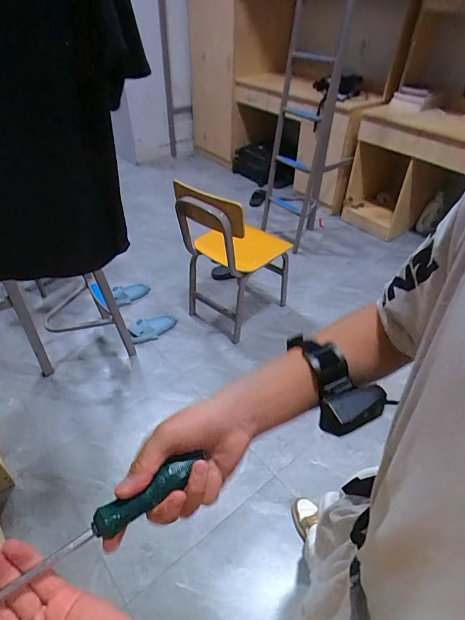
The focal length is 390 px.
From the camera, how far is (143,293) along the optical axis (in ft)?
6.821

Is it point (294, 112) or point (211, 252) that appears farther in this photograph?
point (294, 112)

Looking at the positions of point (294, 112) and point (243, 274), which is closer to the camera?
point (243, 274)

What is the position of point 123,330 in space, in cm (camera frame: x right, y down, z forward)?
(-49.9, 9.4, 176.7)

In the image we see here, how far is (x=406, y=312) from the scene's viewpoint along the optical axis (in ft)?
1.240

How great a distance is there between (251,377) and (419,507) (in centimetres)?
17.7

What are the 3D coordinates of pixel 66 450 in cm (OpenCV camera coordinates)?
(-61.2, 51.9, 142.8)

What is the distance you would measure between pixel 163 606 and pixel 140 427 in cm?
60.8

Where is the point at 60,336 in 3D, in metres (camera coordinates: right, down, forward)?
(-0.781, 0.119, 1.756)

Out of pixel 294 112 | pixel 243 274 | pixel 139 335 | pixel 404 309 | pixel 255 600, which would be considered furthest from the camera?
pixel 294 112

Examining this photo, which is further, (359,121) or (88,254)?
(359,121)

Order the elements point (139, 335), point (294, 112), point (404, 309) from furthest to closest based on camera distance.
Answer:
1. point (294, 112)
2. point (139, 335)
3. point (404, 309)

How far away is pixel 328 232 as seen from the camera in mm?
2473

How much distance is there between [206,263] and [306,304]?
590 mm

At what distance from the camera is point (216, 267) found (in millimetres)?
2150

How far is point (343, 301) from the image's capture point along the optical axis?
6.666 feet

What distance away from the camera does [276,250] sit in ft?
5.451

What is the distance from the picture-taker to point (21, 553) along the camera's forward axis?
270mm

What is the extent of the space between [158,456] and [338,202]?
249.3cm

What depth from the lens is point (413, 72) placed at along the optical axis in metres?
2.183

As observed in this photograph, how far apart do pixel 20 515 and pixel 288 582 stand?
2.879 feet

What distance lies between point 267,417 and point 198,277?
6.025 feet

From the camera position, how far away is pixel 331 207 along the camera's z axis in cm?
251.7
